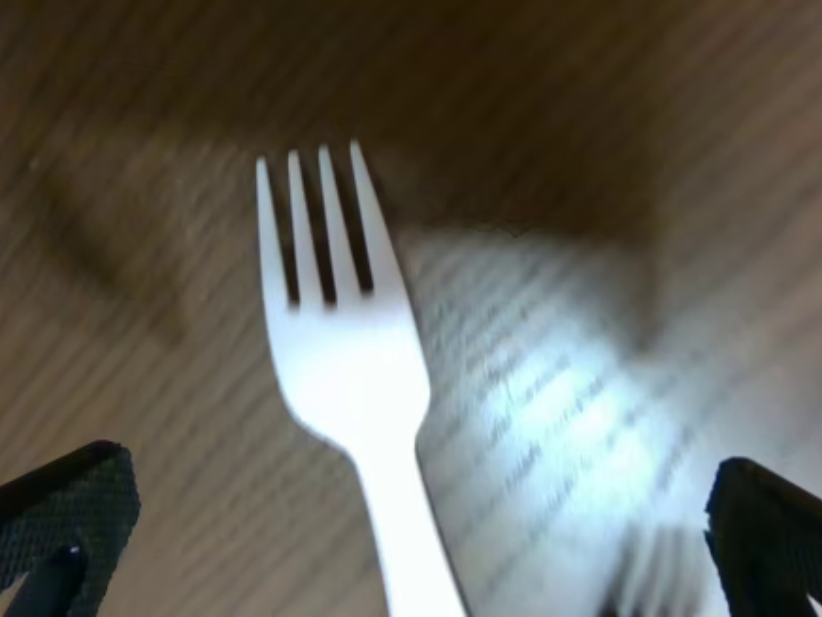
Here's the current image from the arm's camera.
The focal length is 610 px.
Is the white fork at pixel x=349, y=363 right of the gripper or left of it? Left
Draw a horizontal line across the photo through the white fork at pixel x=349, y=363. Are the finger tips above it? No
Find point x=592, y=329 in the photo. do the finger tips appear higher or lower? Lower
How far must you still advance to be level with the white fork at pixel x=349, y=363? 2.5 cm
